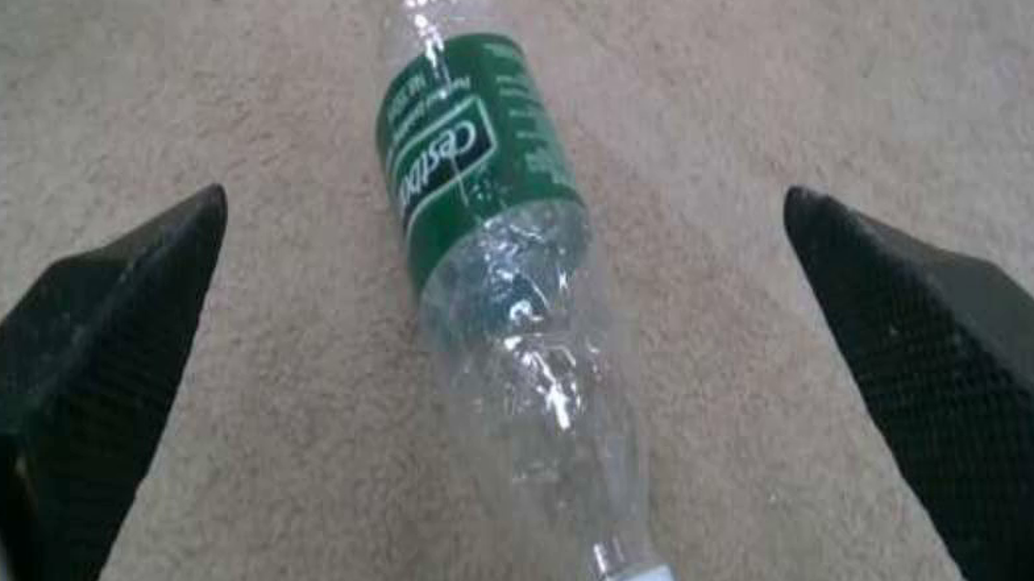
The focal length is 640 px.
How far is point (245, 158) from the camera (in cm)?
25.3
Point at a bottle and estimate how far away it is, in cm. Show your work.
Position in the image: (522, 333)
Endpoints: (423, 344), (605, 281)
Size in the image = sqrt((605 - 423)^2 + (344 - 281)^2) = 193 px
Actual size ≈ 5.6 cm
Distance = focal length * actual size / size in the image = 640 * 5.6 / 193 = 18.6 cm
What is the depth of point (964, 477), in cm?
8.1
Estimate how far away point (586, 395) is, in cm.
17.3
